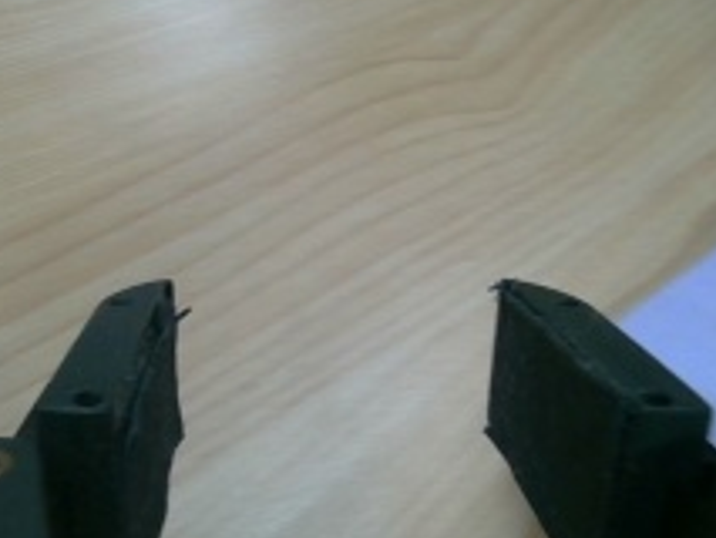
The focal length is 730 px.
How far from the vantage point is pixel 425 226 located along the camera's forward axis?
20.1 cm

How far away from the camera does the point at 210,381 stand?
16.3 cm

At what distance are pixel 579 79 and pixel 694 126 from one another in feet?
0.12

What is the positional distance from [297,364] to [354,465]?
0.089 ft

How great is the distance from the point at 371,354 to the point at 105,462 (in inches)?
4.30

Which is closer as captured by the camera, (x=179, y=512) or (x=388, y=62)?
(x=179, y=512)

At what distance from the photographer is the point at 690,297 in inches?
7.70

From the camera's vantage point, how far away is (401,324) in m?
0.18

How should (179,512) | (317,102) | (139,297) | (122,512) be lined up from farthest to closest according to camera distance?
1. (317,102)
2. (179,512)
3. (139,297)
4. (122,512)

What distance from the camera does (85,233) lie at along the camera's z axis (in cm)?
18.0

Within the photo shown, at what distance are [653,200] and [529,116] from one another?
0.143 feet

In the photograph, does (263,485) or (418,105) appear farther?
(418,105)

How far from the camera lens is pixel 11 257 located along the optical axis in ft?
0.56

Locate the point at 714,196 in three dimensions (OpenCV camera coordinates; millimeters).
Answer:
(102, -21, 227)

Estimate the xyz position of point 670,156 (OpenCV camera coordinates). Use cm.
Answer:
(9.2, -3.4, 23.5)

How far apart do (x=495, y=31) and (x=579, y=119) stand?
4.4cm

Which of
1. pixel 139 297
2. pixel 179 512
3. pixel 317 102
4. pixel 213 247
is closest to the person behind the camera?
pixel 139 297

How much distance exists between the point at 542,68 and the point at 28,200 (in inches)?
6.55

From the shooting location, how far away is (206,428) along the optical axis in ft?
0.51

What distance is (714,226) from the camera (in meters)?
0.22

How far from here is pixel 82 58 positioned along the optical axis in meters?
0.22

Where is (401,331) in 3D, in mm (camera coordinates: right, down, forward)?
(10, 15, 181)

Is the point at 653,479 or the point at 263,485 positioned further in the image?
the point at 263,485
